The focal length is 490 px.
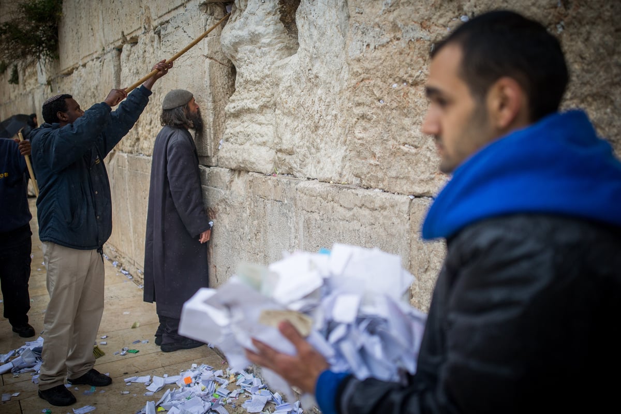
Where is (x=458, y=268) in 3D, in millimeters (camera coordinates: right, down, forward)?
(267, 111, 877)

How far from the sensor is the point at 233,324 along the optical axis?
112 centimetres

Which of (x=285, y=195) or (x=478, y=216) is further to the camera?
(x=285, y=195)

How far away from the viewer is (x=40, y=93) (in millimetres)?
9898

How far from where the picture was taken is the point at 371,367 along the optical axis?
1.06 metres

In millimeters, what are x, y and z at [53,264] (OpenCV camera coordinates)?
(-1752, 390, 3309)

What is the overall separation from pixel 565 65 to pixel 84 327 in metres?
3.58

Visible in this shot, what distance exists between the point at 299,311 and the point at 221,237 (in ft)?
9.85

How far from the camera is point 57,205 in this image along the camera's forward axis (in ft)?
10.7

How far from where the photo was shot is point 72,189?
3.31m

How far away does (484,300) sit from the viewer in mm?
772

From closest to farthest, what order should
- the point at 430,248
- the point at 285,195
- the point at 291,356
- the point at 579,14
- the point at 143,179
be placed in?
the point at 291,356 → the point at 579,14 → the point at 430,248 → the point at 285,195 → the point at 143,179

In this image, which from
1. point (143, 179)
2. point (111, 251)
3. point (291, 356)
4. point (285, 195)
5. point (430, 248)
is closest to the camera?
point (291, 356)

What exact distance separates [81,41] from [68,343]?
5.46m

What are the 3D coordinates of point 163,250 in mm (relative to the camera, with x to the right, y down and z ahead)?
(-1233, 362, 4062)

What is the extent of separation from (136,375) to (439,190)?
2.80m

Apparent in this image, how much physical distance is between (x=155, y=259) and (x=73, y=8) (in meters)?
5.32

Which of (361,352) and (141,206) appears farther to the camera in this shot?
(141,206)

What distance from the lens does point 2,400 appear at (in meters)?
3.29

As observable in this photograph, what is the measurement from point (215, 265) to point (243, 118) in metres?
1.30

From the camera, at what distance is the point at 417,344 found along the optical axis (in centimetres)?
108

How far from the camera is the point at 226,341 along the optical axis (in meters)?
1.14
